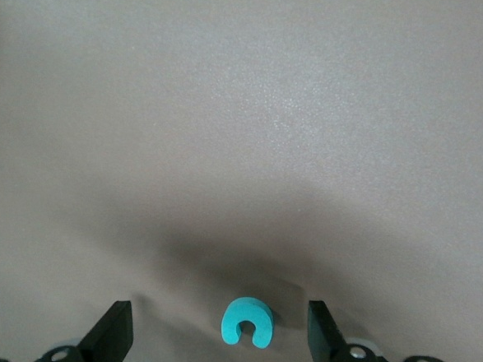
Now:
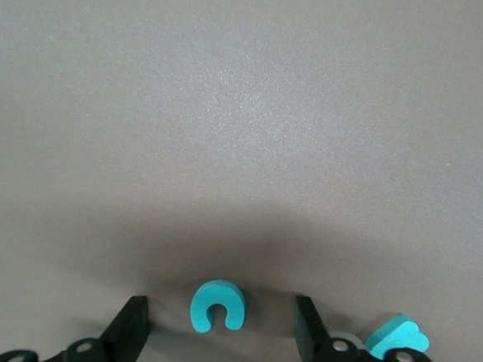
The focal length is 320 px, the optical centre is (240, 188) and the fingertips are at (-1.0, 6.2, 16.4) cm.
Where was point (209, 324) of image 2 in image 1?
[237, 337]
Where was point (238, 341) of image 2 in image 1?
[261, 360]
